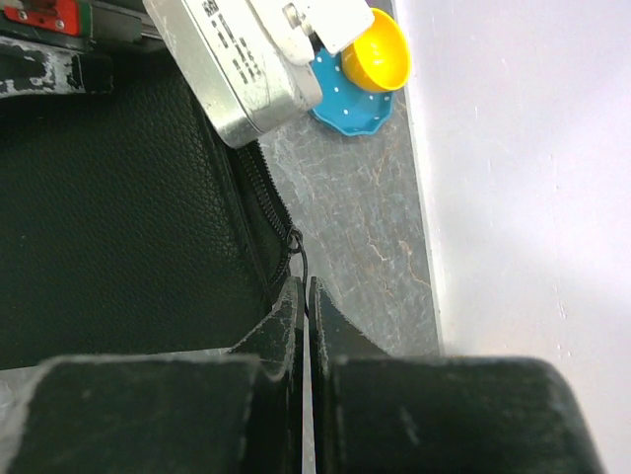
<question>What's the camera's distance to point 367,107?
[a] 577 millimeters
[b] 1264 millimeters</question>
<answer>[a] 577 millimeters</answer>
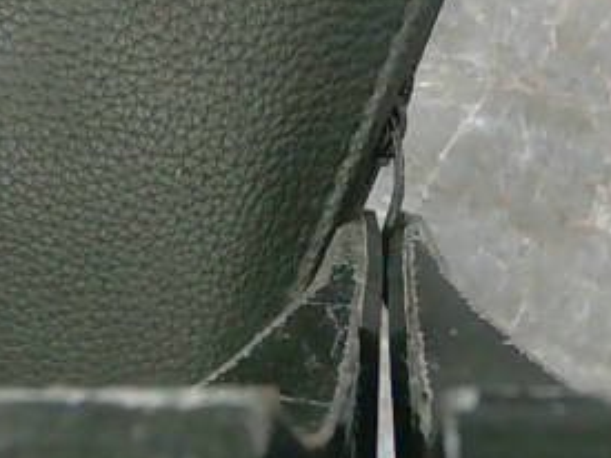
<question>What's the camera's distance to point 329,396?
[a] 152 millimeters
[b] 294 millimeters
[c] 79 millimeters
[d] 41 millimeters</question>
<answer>[c] 79 millimeters</answer>
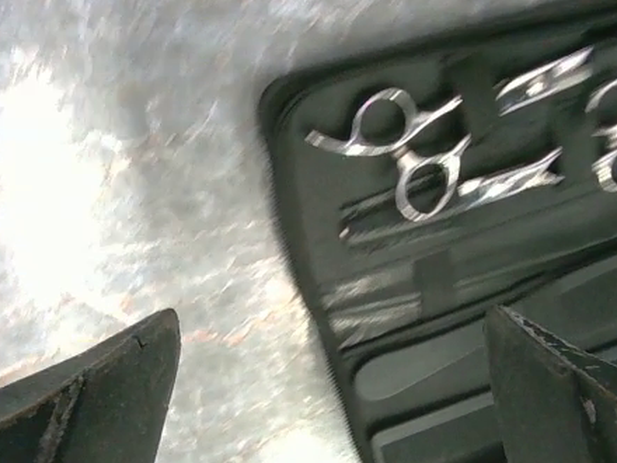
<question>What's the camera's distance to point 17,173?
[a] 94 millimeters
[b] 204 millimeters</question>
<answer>[b] 204 millimeters</answer>
